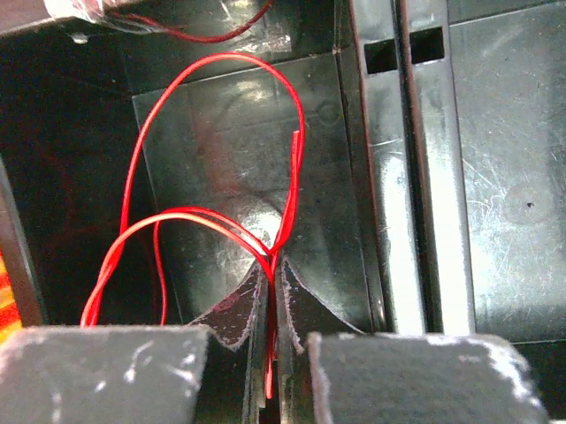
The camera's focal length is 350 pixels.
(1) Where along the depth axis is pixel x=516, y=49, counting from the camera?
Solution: 13.7 centimeters
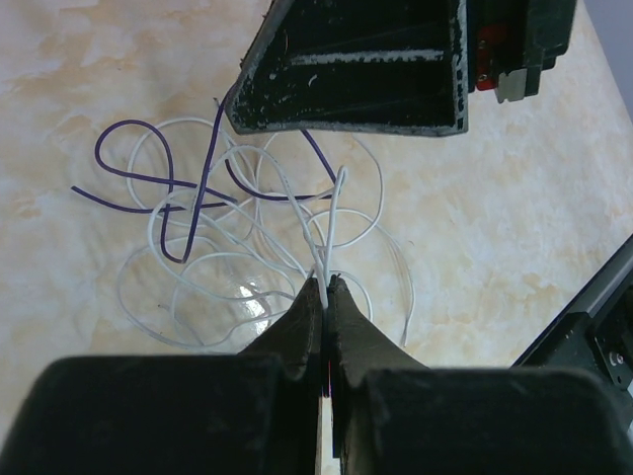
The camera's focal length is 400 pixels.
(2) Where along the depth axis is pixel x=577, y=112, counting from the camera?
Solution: 46.4 centimeters
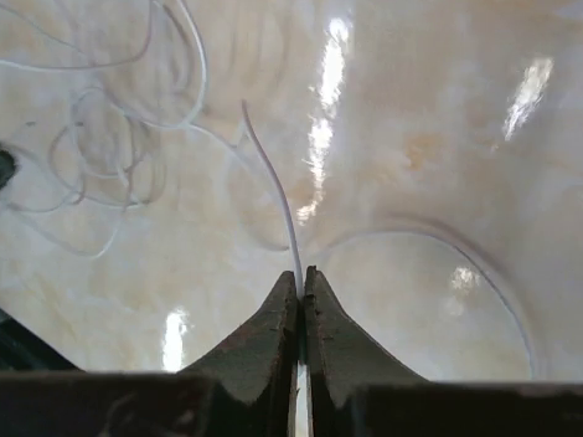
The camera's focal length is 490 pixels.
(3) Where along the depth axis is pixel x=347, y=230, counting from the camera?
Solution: 18.7 centimeters
